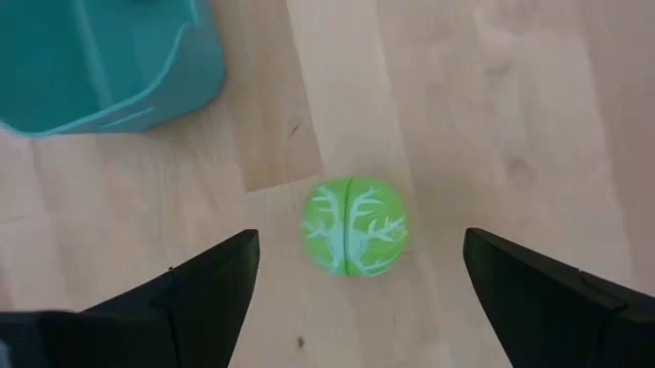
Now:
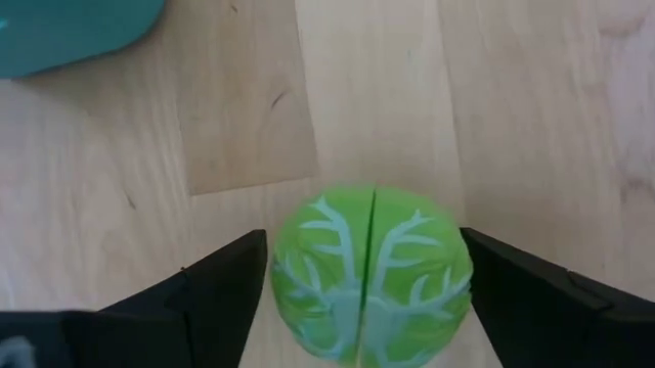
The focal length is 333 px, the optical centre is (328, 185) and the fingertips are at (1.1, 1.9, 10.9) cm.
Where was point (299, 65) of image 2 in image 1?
[306, 108]
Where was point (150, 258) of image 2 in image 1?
[224, 231]
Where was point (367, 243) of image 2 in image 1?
[345, 205]
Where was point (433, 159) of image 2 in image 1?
[391, 155]
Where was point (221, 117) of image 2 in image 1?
[261, 143]
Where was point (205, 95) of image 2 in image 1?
[250, 131]
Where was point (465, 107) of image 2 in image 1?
[407, 123]
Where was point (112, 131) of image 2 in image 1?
[195, 158]
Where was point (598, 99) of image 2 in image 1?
[487, 112]
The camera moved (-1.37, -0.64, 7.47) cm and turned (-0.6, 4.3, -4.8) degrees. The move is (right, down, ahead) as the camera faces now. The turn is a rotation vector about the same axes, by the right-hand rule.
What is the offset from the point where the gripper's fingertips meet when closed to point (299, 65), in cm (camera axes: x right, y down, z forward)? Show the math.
Match in image 1: (306, 108)
Lens distortion: small
Corrected for the turn = (306, 108) rotated by (0.6, -4.3, 4.8) degrees = (287, 101)
Parallax in y = 101 - 65 = 36 px
Pixels from centre = 101 - 185 = -84 px
Depth = (focal length * move down - pixels from centre * move ahead) / parallax = (333 * (-0.64) - (-84) * 7.47) / 36 = (-213.12 - (-627.48)) / 36 = 414.36 / 36 = 11.5 cm
Right of the camera = (x - centre x) * depth / focal length = (299 - 328) * 11.5 / 333 = -1.0 cm
Down from the camera = (y - centre y) * depth / focal length = (65 - 185) * 11.5 / 333 = -4.1 cm
Offset = (right, down, depth) - fingertips = (-1.0, -4.1, 11.5) - (1.1, 1.9, 10.9) = (-2.1, -6.0, 0.6) cm
Would closing now pinch that exact spot? no
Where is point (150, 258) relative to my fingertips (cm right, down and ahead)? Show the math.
Match in image 1: (224, 231)
Lens distortion: small
Corrected for the turn = (224, 231) rotated by (0.6, -4.3, 4.8) degrees = (193, 219)
Parallax in x = 193 - 150 = 43 px
Pixels from centre = 193 - 328 = -135 px
Depth = (focal length * move right - pixels from centre * move ahead) / parallax = (333 * (-1.37) - (-135) * 7.47) / 43 = (-456.21 - (-1008.45)) / 43 = 552.24 / 43 = 12.8 cm
Right of the camera = (x - centre x) * depth / focal length = (150 - 328) * 12.8 / 333 = -6.8 cm
Down from the camera = (y - centre y) * depth / focal length = (258 - 185) * 12.8 / 333 = 2.8 cm
Offset = (right, down, depth) - fingertips = (-6.8, 2.8, 12.8) - (1.1, 1.9, 10.9) = (-7.9, 0.9, 1.9) cm
Would closing now pinch that exact spot? no
